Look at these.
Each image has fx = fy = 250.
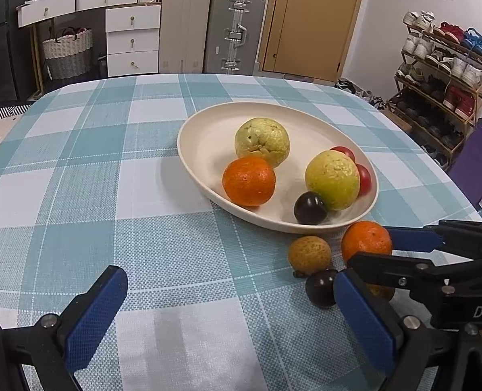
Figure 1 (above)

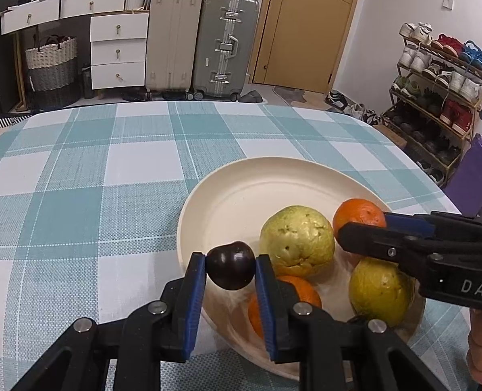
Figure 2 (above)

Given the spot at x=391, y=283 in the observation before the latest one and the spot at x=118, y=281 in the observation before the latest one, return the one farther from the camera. The spot at x=391, y=283 in the observation before the latest one.
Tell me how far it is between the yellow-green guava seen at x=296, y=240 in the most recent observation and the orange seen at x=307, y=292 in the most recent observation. 3.0 cm.
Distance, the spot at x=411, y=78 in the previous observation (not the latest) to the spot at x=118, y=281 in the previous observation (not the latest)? 191.1 cm.
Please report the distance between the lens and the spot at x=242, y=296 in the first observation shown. 14.8 cm.
